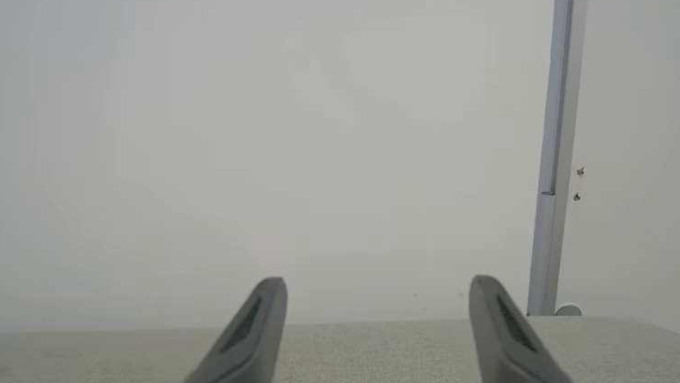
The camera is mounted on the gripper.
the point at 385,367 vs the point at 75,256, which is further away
point at 75,256
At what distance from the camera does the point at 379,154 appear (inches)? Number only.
24.0
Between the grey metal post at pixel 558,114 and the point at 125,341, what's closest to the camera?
point at 125,341
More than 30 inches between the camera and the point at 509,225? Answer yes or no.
no
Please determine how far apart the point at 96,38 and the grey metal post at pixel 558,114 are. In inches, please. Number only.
23.9
